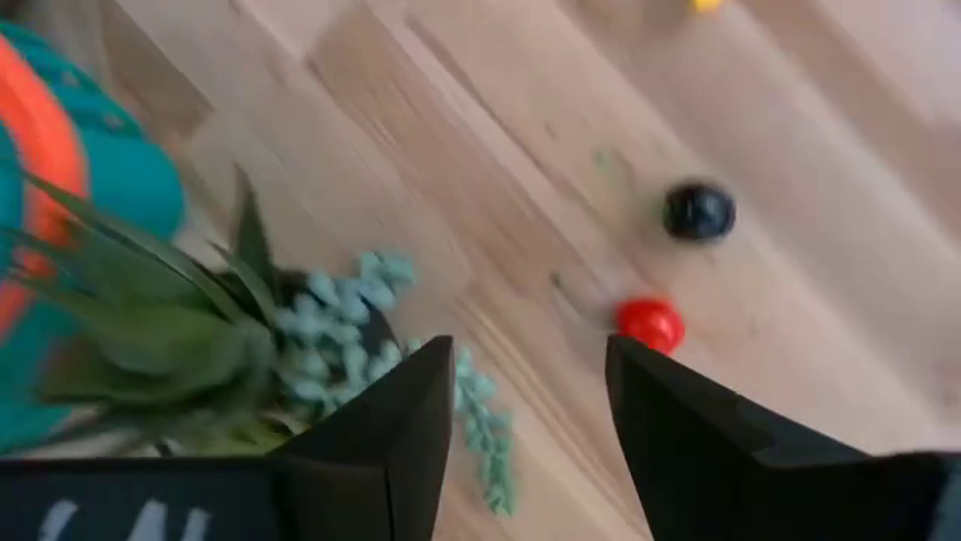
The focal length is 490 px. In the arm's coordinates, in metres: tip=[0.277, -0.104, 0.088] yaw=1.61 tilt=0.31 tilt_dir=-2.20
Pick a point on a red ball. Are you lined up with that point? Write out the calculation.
Red ball: pixel (647, 322)
Spot straight below the gripper: (571, 277)
Error right in the picture ~ 0.031 m
Error up in the picture ~ -0.013 m
Picture right, in the arm's axes = (cos(yaw), sin(yaw)) = (cos(1.61), sin(1.61)) = (-0.039, 0.999)
Picture up, in the arm's axes = (-sin(yaw), cos(yaw)) = (-0.999, -0.039)
Move = error right * picture right + error up * picture up = 0.031 * (-0.039, 0.999) + (-0.013) * (-0.999, -0.039) = (0.012, 0.031) m
Target = tip + move = (0.277, -0.104) + (0.012, 0.031) = (0.289, -0.073) m
Distance to move = sqrt(0.012**2 + 0.031**2) = 0.033 m
Lined up (within 0.02 m)? 0.033 >= 0.02, so no
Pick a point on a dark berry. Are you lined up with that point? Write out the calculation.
Dark berry: pixel (698, 211)
Spot straight below the gripper: (571, 277)
Error right in the picture ~ 0.044 m
Error up in the picture ~ 0.029 m
Picture right, in the arm's axes = (cos(yaw), sin(yaw)) = (cos(1.61), sin(1.61)) = (-0.039, 0.999)
Picture up, in the arm's axes = (-sin(yaw), cos(yaw)) = (-0.999, -0.039)
Move = error right * picture right + error up * picture up = 0.044 * (-0.039, 0.999) + 0.029 * (-0.999, -0.039) = (-0.031, 0.043) m
Target = tip + move = (0.277, -0.104) + (-0.031, 0.043) = (0.246, -0.061) m
Distance to move = sqrt((-0.031)**2 + 0.043**2) = 0.053 m
Lined up (within 0.02 m)? 0.053 >= 0.02, so no
